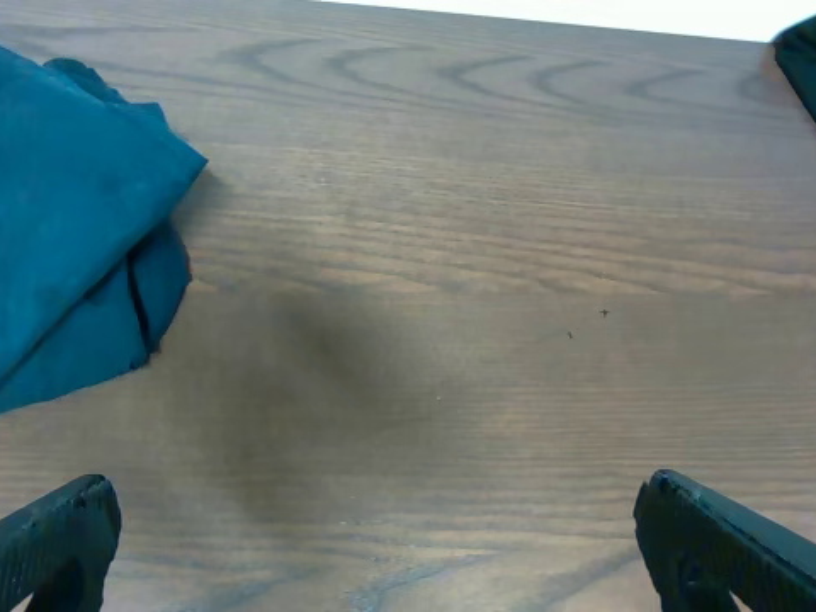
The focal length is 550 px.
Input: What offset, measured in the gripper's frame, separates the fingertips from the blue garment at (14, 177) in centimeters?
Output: Head 20.3cm left, 0.3cm up and 23.3cm forward.
